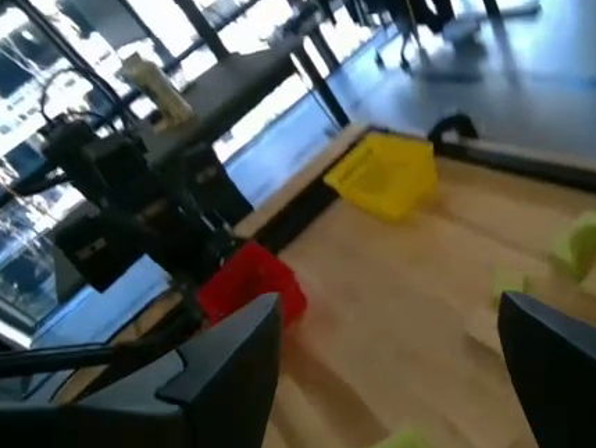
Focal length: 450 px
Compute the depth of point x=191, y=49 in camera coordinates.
It's about 3177 mm away.

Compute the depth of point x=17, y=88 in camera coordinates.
It's about 3164 mm away.

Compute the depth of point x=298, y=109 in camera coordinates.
It's about 3604 mm away.

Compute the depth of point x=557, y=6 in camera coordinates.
It's about 2653 mm away.

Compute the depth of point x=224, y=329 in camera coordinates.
It's about 86 mm away.

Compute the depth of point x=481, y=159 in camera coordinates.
It's about 586 mm away.

